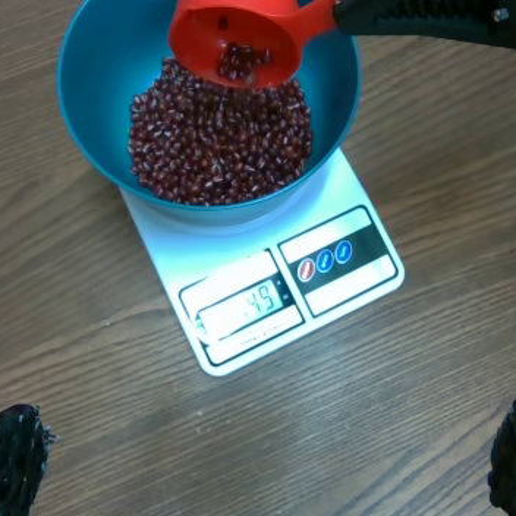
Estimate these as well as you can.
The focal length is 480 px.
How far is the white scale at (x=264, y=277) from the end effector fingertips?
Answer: Straight-line range from the fingertips to the white scale: 22.4 centimetres.
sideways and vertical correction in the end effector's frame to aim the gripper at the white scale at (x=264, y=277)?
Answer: In the gripper's frame, pointing the fingers straight at the white scale at (x=264, y=277) calls for a shift of 0.8 centimetres left and 7.5 centimetres down.
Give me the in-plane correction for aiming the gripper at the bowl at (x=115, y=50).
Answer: Pointing the fingers straight at the bowl at (x=115, y=50) calls for a shift of 10.1 centimetres left and 6.2 centimetres up.
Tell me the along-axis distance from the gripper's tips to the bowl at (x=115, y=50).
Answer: The bowl at (x=115, y=50) lies ahead of the gripper tips, along the gripper axis, by 25.4 centimetres.
